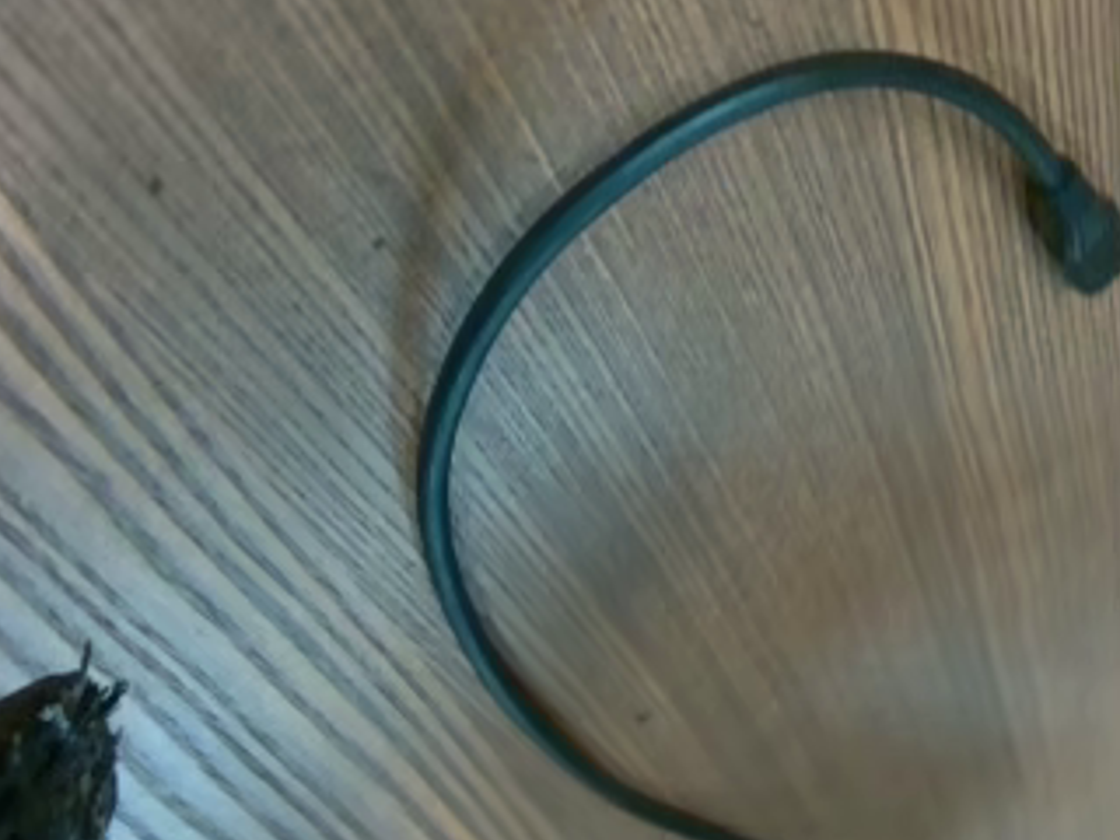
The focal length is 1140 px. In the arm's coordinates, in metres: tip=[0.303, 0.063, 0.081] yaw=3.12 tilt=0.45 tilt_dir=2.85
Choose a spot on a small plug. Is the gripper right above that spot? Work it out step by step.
Small plug: pixel (1090, 239)
Spot straight below the gripper: (388, 247)
Gap right in the image ≈ 0.141 m
Gap up in the image ≈ -0.026 m
Image right, in the arm's axes = (cos(yaw), sin(yaw)) = (cos(3.12), sin(3.12)) = (-1.000, 0.022)
Image up, in the arm's axes = (-sin(yaw), cos(yaw)) = (-0.022, -1.000)
Move = gap right × image right + gap up × image up = 0.141 × (-1.000, 0.022) + (-0.026) × (-0.022, -1.000) = (-0.140, 0.029) m
New position = tip + move = (0.303, 0.063) + (-0.140, 0.029) = (0.163, 0.092) m
Length of the move = √((-0.140)² + 0.029²) = 0.143 m
Lined up (within 0.02 m)? 0.143 ≥ 0.02, so no
